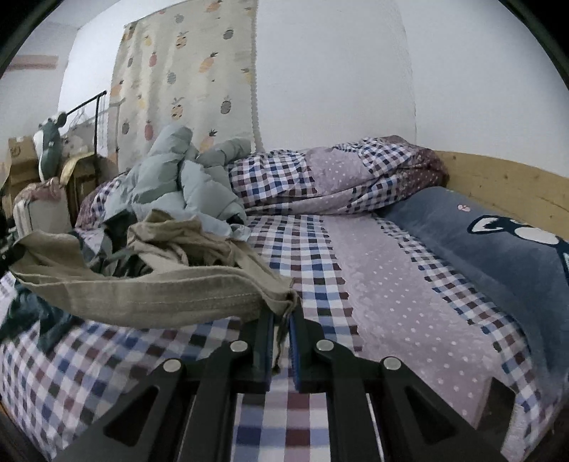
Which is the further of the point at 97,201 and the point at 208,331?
the point at 97,201

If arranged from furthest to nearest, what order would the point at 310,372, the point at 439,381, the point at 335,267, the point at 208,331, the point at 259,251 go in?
1. the point at 259,251
2. the point at 335,267
3. the point at 208,331
4. the point at 439,381
5. the point at 310,372

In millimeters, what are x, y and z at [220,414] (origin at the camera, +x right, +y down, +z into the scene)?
(-16, 46, 45)

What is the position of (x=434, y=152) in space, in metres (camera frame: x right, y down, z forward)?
(0.731, -0.449, 0.780)

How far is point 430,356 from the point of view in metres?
0.236

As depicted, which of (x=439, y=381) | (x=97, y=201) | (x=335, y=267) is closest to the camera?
(x=439, y=381)

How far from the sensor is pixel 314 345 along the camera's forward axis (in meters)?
0.079

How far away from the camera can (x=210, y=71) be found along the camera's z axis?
101.5cm

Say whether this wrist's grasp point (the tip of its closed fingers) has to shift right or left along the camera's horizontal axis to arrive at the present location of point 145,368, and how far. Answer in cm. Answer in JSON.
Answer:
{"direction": "left", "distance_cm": 17.7}

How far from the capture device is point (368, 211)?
929 millimetres

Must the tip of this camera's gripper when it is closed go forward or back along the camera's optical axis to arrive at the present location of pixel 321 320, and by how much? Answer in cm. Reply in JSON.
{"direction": "forward", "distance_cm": 22.5}

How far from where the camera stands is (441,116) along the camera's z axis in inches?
32.61

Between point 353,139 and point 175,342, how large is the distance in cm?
133.9

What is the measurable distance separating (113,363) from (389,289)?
1.722 feet

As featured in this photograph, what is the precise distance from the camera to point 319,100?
42.92 inches

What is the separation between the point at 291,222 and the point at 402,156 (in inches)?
22.40

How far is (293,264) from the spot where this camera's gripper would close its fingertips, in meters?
0.392

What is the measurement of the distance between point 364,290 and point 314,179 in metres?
0.536

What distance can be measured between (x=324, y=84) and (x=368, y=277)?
47.34 inches

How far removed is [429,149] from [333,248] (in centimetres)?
74.2

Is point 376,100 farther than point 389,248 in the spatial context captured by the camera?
Yes

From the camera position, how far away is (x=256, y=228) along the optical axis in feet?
2.330

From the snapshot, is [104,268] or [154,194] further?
[154,194]

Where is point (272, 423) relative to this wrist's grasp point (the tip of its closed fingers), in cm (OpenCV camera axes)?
(-1.0, 14.8, 4.4)

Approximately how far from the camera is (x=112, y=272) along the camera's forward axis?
0.352 m

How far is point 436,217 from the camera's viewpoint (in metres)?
0.637

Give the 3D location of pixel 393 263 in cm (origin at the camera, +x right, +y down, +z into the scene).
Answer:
(30.3, 4.7, 53.2)
